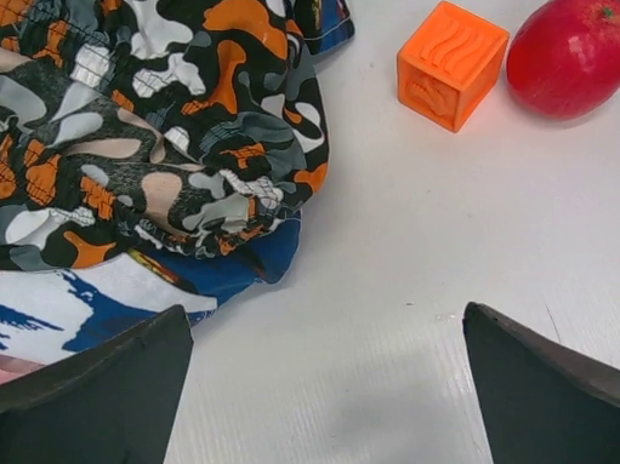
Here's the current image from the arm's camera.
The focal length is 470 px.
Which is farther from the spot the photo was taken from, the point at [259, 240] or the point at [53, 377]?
The point at [259, 240].
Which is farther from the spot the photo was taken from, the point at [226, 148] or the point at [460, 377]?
The point at [460, 377].
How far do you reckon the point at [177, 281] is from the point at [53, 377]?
Approx. 18 cm.
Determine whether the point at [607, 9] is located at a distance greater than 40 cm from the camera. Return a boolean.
False
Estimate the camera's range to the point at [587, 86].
Approx. 29 cm.
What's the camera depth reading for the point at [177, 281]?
Approx. 26 cm.
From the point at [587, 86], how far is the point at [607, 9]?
Approx. 5 cm.
